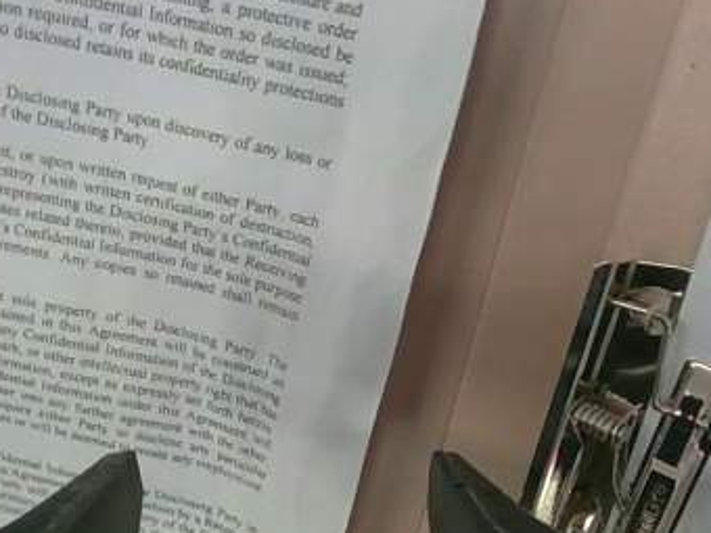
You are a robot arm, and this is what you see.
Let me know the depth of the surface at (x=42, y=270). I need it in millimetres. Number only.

184

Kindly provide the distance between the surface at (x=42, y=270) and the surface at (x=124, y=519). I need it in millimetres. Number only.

75

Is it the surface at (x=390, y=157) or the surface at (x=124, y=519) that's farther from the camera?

surface at (x=390, y=157)

